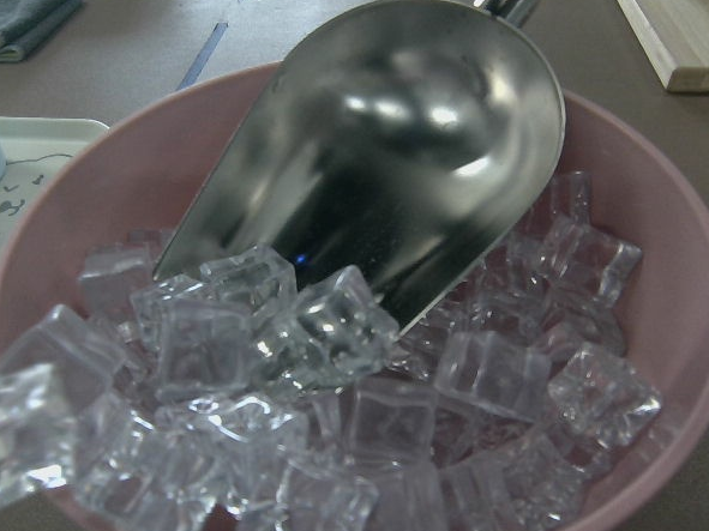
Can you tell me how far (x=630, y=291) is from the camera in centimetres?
18.9

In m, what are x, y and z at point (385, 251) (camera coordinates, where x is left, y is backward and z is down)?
(-0.011, -0.194, -0.005)

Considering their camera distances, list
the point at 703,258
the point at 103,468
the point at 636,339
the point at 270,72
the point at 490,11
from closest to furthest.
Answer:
1. the point at 103,468
2. the point at 703,258
3. the point at 636,339
4. the point at 490,11
5. the point at 270,72

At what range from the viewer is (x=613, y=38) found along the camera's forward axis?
0.44 meters

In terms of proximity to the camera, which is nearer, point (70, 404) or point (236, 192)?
point (70, 404)

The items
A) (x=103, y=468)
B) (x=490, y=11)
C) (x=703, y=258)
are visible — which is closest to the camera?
(x=103, y=468)

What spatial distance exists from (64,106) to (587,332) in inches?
15.44

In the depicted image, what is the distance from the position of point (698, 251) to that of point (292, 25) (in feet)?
1.35

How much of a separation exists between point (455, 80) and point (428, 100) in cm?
1.1

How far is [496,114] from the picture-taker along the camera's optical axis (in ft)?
0.65

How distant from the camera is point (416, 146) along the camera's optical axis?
0.20m

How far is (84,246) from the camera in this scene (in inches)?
7.71

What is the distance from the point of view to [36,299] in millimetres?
166

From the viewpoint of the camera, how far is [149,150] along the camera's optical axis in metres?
0.22

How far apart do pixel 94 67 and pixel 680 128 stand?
0.43 metres

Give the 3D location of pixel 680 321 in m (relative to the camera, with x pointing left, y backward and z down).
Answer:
(-0.094, -0.160, 0.016)

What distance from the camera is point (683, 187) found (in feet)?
0.56

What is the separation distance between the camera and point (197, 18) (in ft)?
1.66

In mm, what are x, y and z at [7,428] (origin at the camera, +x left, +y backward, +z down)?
(65, -103, 31)

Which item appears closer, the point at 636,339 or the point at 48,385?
the point at 48,385

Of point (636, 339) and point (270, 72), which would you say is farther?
point (270, 72)

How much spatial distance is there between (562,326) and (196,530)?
0.443 ft

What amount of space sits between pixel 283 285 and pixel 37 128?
301mm
